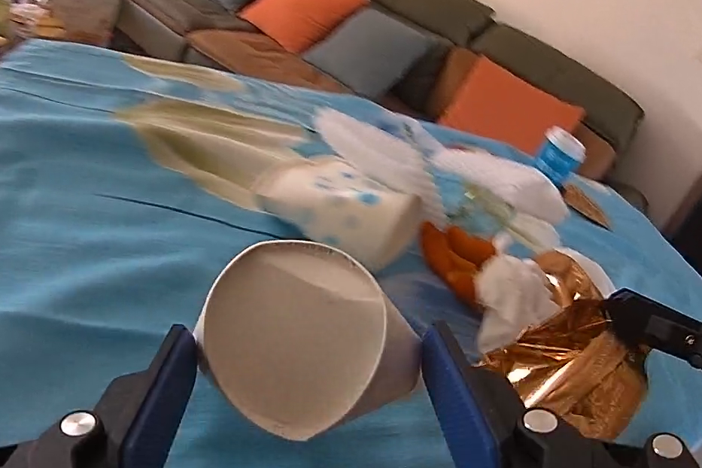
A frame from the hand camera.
(1) In a mirrored copy of this image, which would be further right, the paper cup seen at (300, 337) or the gold wrapper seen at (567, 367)?
Solution: the paper cup
(2) Looking at a see-through print of this image from the printed side, is the paper cup to the right or left of the gold wrapper?
Solution: left
(3) To spot the blue cloth seen at (32, 262) near the beginning of an edge-to-edge sweep of the photo, should the sweep begin at the left or right edge?
Solution: left
